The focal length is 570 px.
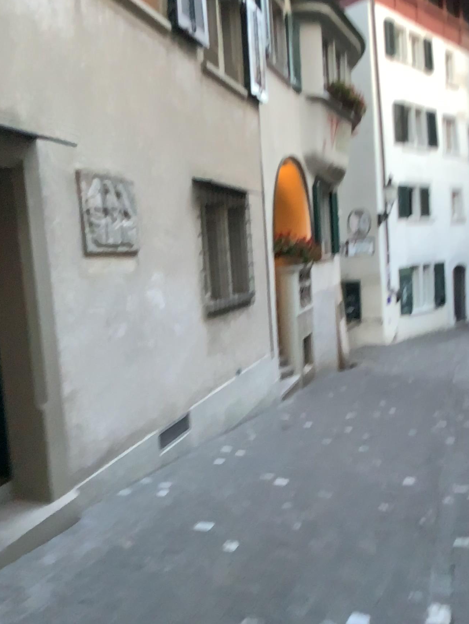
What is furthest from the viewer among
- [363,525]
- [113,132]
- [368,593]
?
[113,132]

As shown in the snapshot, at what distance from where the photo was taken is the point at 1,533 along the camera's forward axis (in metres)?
3.33

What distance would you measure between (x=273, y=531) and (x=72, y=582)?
1354 mm

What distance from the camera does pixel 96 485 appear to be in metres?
4.35

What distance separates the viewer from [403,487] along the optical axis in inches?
184

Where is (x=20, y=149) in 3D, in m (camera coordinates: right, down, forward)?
(-1.29, -0.98, 3.46)

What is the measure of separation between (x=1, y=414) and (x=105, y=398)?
32.7 inches

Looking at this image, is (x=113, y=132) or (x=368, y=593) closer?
(x=368, y=593)

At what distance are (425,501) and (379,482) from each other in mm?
506

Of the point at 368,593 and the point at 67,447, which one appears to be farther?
the point at 67,447

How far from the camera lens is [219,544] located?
352 centimetres

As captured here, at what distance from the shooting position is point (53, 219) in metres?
3.81

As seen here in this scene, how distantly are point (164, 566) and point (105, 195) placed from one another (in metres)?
2.71

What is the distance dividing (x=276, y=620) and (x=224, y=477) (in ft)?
7.54

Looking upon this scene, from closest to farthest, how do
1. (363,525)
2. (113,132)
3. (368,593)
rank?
1. (368,593)
2. (363,525)
3. (113,132)

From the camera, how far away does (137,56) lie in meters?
4.93

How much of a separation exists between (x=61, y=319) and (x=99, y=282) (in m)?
0.55

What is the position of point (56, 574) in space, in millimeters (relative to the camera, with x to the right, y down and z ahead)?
(-957, 1412, 3072)

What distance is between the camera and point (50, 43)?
150 inches

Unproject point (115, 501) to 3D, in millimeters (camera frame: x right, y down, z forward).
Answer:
(-885, 1417, 4280)

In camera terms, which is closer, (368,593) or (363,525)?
(368,593)

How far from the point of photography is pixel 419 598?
9.57ft

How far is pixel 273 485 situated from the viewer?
15.6ft
